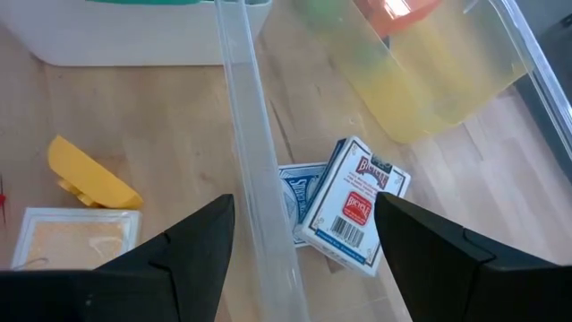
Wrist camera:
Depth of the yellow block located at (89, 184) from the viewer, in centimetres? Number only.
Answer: 18.5
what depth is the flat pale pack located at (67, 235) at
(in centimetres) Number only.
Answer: 18.2
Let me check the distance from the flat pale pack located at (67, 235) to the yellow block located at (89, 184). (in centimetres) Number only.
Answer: 3.4
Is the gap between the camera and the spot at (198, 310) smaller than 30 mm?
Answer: no
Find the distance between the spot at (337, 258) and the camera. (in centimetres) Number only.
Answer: 21.7
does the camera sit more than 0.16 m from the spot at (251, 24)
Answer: yes
